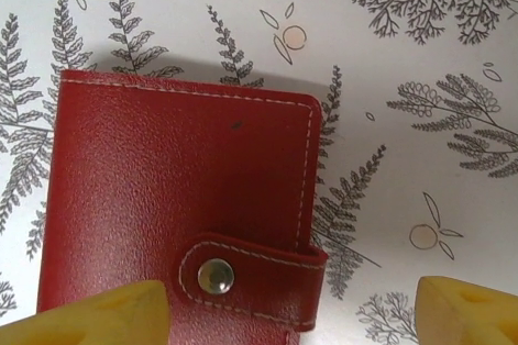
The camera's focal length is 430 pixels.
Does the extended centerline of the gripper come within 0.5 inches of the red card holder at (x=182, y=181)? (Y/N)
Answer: N
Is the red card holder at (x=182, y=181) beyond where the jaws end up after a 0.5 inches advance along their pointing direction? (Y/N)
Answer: Y
